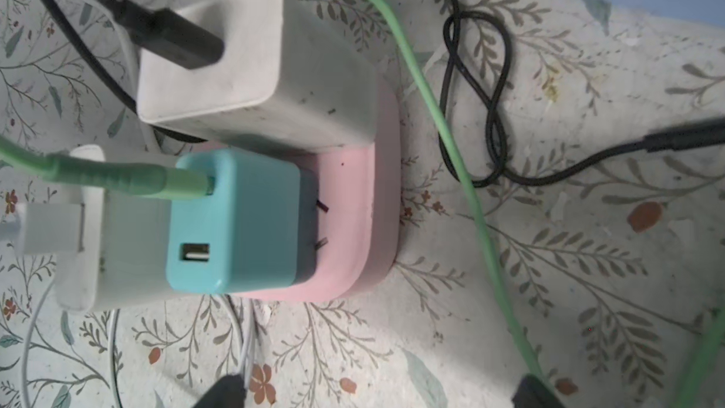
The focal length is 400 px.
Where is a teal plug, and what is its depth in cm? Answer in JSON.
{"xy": [244, 232], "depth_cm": 11.7}
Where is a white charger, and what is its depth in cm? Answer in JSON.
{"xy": [287, 90], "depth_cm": 10.1}
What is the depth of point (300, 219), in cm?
14.0
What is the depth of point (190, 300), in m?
0.22
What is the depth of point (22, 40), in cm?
34.2
